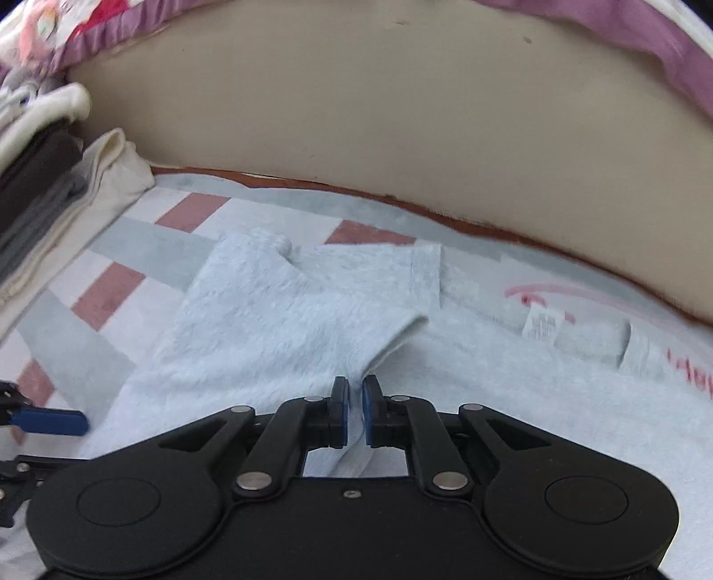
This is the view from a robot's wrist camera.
Quick check: how far is the surface at column 286, row 116 from the surface at column 260, row 451 (cm)? No need to be exact.
Answer: 31
Check: the surface at column 286, row 116 nearer than 10 cm to camera?
Answer: nope
The surface at column 215, row 88: more than 13 cm from the lens or not?
Answer: yep
Estimate, in the real 3D scene, the distance from the surface at column 562, row 348 to the surface at column 537, row 278. Measure in cm. No need to be exact.
Answer: 7
How far does the surface at column 516, row 50 lie from the point of view of this shot (cm)? No need to be exact.
Answer: 15
Along the optical axis, what's the offset from the surface at column 572, row 379 to the surface at column 537, row 278 (cm)? No need to be exact.
Answer: 6
Given 8 cm, is the surface at column 562, row 348 nearer the camera than that?
Answer: nope
The surface at column 260, row 451 is how far from the camera (cm)? No need to be exact.
Answer: 7
